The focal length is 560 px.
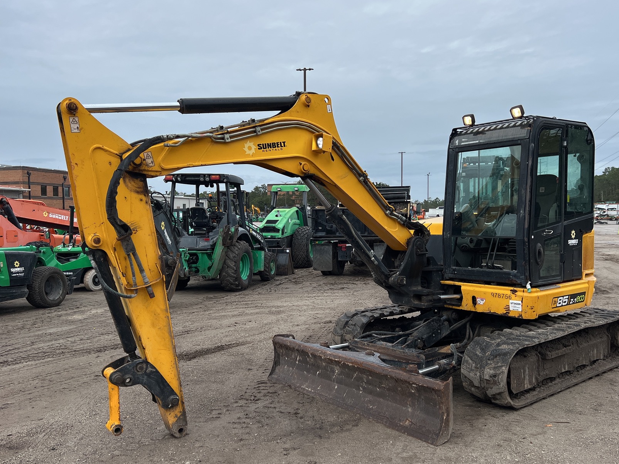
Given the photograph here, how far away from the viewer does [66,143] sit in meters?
3.92

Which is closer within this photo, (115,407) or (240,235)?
(115,407)

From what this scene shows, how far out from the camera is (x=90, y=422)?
4.98 m

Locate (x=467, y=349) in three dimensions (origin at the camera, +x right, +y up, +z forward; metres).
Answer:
(1.45, -1.07, 5.07)

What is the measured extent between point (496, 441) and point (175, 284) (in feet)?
9.16

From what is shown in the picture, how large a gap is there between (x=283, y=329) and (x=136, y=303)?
15.3 feet

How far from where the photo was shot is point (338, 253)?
15.0 meters

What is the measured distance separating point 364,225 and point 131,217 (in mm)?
2694

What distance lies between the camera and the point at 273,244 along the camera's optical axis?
16.4 metres

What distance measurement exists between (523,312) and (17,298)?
30.2 feet

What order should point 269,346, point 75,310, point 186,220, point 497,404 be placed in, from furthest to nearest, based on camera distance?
point 186,220
point 75,310
point 269,346
point 497,404

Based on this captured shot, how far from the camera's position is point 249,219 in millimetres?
14565

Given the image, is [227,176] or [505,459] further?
[227,176]

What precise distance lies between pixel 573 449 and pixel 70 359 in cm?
594

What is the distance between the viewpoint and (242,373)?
20.8 feet

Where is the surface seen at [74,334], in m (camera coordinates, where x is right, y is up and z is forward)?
(-3.63, -1.58, 8.85)

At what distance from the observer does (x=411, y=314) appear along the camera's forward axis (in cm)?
934

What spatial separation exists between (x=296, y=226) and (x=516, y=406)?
1278cm

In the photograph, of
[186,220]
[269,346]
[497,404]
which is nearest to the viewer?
[497,404]

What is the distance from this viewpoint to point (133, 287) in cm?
412

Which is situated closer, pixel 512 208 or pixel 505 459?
pixel 505 459

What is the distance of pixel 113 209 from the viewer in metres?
3.99

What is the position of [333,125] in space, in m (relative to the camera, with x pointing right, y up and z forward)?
(0.22, 0.98, 5.19)
